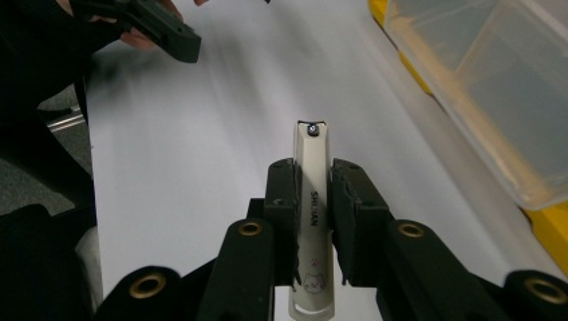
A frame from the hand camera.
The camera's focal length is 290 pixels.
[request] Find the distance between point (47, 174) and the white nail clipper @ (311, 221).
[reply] Approximately 19.5 inches.
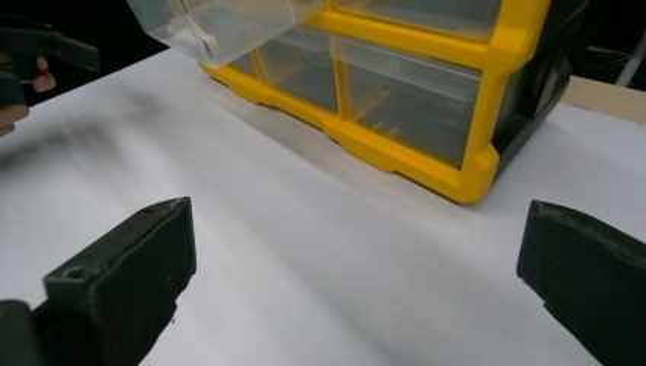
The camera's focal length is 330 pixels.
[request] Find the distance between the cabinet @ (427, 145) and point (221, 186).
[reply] Approximately 7.2 inches.
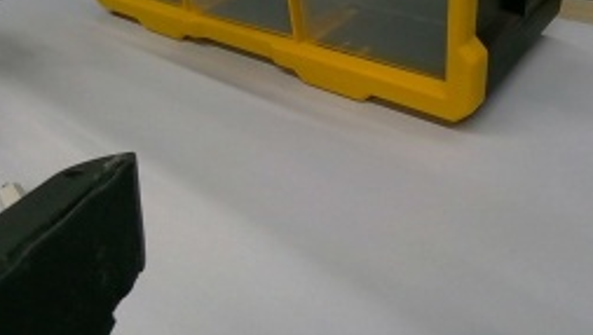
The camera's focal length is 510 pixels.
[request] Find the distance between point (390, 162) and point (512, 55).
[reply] Approximately 4.3 inches.
